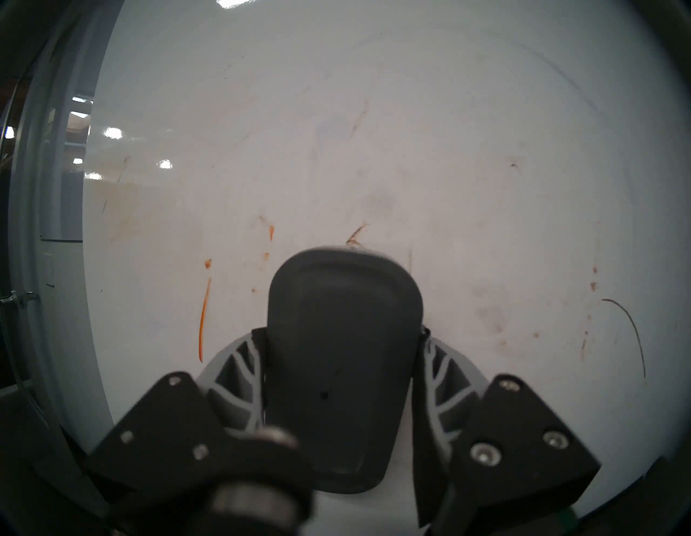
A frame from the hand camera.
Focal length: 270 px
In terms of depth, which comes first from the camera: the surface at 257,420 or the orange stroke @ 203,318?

The surface at 257,420.

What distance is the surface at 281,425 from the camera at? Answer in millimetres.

108 mm.

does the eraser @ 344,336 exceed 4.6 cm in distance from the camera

Yes.

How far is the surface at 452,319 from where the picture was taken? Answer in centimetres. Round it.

13 cm.

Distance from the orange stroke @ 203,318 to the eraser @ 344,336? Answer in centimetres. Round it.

12 cm.

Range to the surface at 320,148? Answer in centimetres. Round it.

14 cm.

